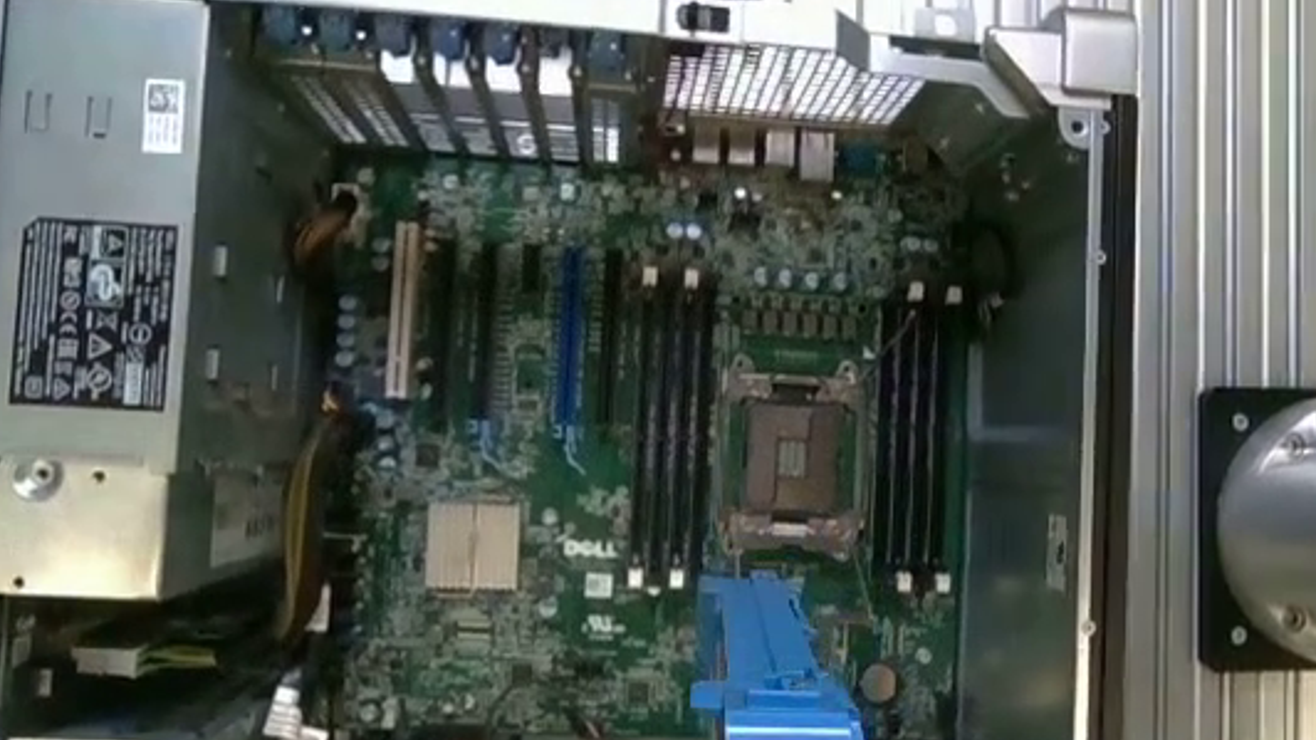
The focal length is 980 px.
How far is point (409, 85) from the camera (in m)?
0.400
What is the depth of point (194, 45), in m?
0.336
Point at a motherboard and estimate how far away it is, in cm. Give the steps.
Position in the image: (629, 384)
Edges: (654, 174), (654, 733)
Size in the image = 733 − 174 = 559 px
Real size ≈ 28.5 cm
Depth = focal length × real size ÷ size in the image = 980 × 28.5 ÷ 559 = 50.0 cm
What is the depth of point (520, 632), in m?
0.487
